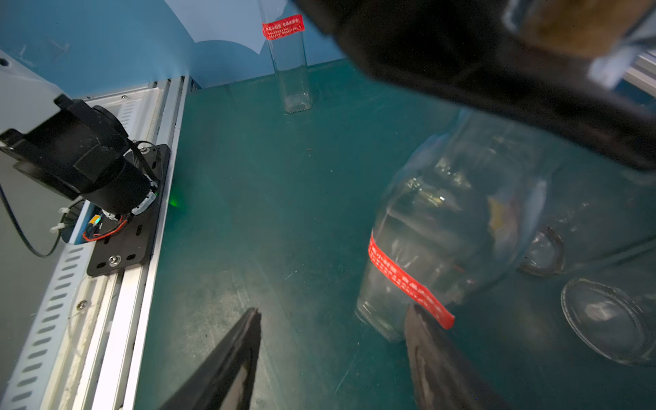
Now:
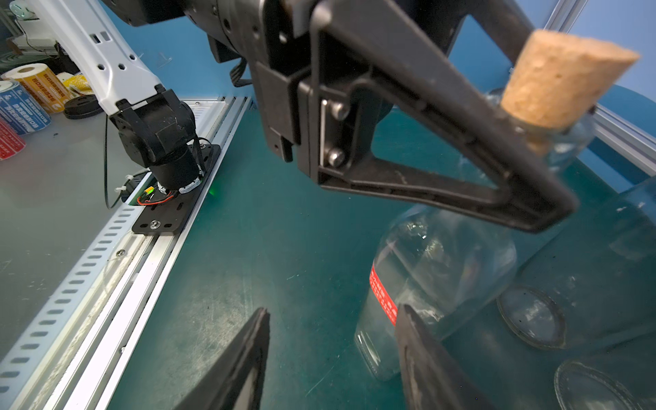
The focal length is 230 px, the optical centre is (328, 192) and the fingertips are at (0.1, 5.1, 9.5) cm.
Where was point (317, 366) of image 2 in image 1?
[339, 360]
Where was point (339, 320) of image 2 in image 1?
[350, 306]
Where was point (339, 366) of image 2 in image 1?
[361, 353]
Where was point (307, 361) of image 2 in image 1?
[328, 359]
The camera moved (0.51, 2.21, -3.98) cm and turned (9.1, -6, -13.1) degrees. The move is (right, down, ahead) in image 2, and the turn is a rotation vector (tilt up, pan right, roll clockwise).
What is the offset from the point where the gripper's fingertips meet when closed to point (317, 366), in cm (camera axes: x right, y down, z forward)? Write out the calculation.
Same point in image 1: (339, 360)
Lens distortion: small
Without the rotation = (339, 360) rotated by (-9.1, 6, 13.1) degrees = (318, 425)
Disparity in y = 425 - 366 = 59 px
Pixels from centre = 425 - 192 = 233 px
Depth = (focal length × move down - pixels from centre × move ahead) / disparity = (230 × 2.21 - 233 × (-3.98)) / 59 = (508.3 - (-927.34)) / 59 = 1435.64 / 59 = 24.3 cm
Right of the camera ≈ -1.2 cm
Down from the camera ≈ 17.1 cm
From the fingertips = (right, down, depth) - fingertips = (-1.2, 17.1, 24.3) - (0.1, 5.1, 9.5) = (-1.3, 12.0, 14.8) cm
Between the fingers? no
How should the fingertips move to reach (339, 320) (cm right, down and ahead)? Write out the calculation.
Same point in image 1: (350, 306)
Lens distortion: small
Without the rotation = (350, 306) rotated by (-9.1, 6, 13.1) degrees = (344, 362)
Disparity in y = 362 - 320 = 42 px
Pixels from centre = 362 - 192 = 170 px
Depth = (focal length × move down - pixels from centre × move ahead) / disparity = (230 × 2.21 - 170 × (-3.98)) / 42 = (508.3 - (-676.6)) / 42 = 1184.9 / 42 = 28.2 cm
Right of the camera ≈ 1.4 cm
Down from the camera ≈ 14.7 cm
From the fingertips = (right, down, depth) - fingertips = (1.4, 14.7, 28.2) - (0.1, 5.1, 9.5) = (1.3, 9.6, 18.7) cm
Between the fingers? no
